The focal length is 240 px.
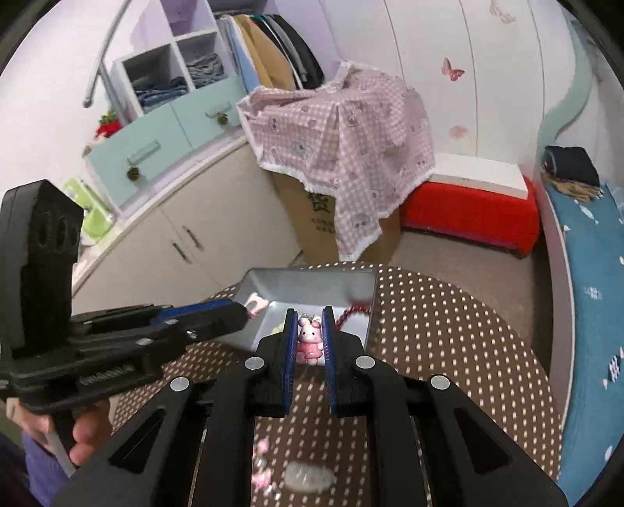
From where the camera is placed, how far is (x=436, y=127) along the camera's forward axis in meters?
1.047

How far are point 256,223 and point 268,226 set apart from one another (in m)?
0.074

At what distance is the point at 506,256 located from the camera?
3.194 ft

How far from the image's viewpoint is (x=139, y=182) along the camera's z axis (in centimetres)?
68.0

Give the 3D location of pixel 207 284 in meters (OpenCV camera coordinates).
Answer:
(-0.403, 0.101, 0.916)

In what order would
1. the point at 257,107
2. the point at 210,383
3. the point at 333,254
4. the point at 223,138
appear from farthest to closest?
the point at 333,254 → the point at 223,138 → the point at 257,107 → the point at 210,383

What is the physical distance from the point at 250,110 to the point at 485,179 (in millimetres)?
1088

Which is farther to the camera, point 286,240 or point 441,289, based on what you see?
point 286,240

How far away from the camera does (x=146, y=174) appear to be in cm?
69.1

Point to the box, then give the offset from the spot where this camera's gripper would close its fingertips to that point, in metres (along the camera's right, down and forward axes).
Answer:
[308, 281], offset (0.000, -0.014, 0.120)

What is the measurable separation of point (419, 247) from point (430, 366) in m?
1.157

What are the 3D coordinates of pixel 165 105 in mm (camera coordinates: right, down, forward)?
(-530, -580, 650)

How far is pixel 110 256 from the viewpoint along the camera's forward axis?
1.905ft

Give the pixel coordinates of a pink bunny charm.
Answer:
(309, 337)

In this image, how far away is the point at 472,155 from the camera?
1.026 m

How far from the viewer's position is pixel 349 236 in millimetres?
781

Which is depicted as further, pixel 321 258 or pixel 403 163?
pixel 321 258

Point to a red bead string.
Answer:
(350, 312)

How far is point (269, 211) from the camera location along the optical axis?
1098mm

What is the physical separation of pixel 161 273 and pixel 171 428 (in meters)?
0.843
